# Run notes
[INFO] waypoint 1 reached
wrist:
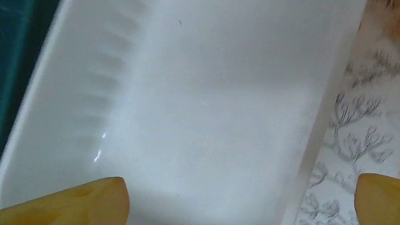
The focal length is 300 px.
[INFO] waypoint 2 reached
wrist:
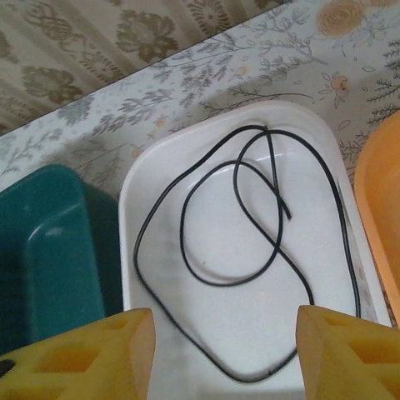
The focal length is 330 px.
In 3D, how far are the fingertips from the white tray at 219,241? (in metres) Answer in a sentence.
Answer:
From the fingertips, the distance to the white tray at 219,241 comes to 0.184 metres.
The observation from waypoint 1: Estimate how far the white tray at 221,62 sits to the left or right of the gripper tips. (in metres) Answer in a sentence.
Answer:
To be in line with the white tray at 221,62, the fingertips should slide 0.012 metres to the left.
